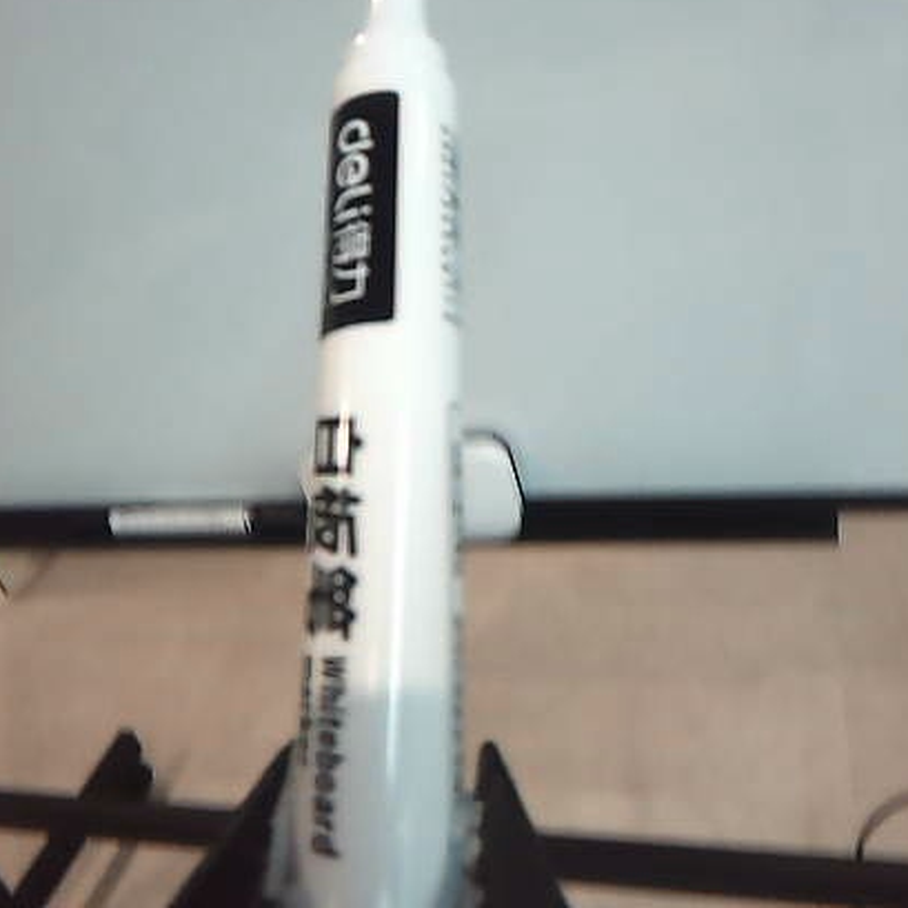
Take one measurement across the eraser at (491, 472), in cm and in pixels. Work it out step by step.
Physical span ≈ 6.2 cm
Edges: (491, 434), (491, 540)
Span in pixels = 540 - 434 = 106 px
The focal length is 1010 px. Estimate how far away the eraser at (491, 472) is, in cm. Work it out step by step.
Depth = focal length * physical span / span in pixels = 1010 * 6.2 / 106 = 59.1 cm
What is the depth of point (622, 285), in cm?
49.3
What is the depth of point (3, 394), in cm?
65.2
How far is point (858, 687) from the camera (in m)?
1.23
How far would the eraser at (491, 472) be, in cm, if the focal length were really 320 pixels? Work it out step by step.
Depth = focal length * physical span / span in pixels = 320 * 6.2 / 106 = 18.7 cm
